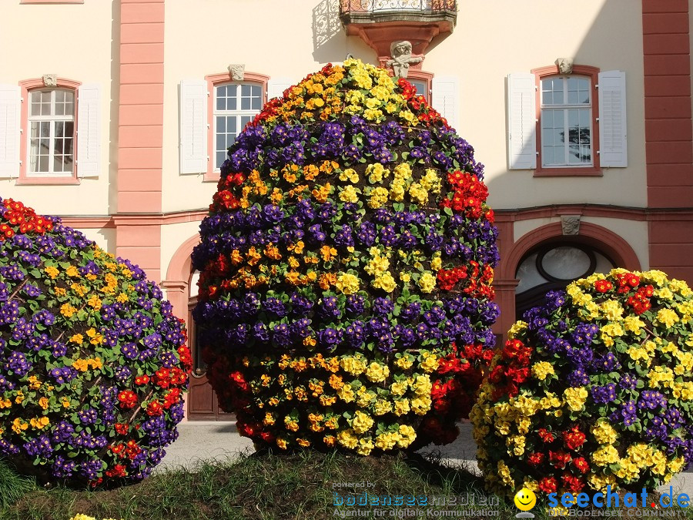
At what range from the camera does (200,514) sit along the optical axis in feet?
17.5

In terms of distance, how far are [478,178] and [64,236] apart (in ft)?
8.22

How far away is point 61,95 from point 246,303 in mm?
11761

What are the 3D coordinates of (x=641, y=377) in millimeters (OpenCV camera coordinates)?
(1492, 595, 5137)

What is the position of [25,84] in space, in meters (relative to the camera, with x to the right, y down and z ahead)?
(-5.09, -2.78, 16.12)

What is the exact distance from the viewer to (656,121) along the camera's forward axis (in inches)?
601

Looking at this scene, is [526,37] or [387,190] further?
[526,37]

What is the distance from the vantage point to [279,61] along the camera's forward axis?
15.8m

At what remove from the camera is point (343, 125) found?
5961 millimetres

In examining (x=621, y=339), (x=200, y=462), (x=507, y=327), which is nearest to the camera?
(x=621, y=339)

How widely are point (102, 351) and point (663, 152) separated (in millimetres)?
11585

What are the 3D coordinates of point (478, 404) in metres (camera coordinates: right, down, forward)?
(0.72, 0.79, 5.53)

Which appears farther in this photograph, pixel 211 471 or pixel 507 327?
pixel 507 327

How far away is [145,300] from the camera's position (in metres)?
6.08

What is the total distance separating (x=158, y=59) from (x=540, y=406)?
39.6 ft

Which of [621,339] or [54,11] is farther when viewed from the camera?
[54,11]

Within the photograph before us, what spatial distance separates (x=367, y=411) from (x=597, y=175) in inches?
418

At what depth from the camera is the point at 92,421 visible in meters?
5.54

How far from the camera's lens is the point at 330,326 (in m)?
5.51

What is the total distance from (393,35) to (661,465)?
1136 centimetres

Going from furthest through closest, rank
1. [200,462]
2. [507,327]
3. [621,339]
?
[507,327]
[200,462]
[621,339]

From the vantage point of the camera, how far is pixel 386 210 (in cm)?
570

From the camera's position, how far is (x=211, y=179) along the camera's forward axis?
15578mm
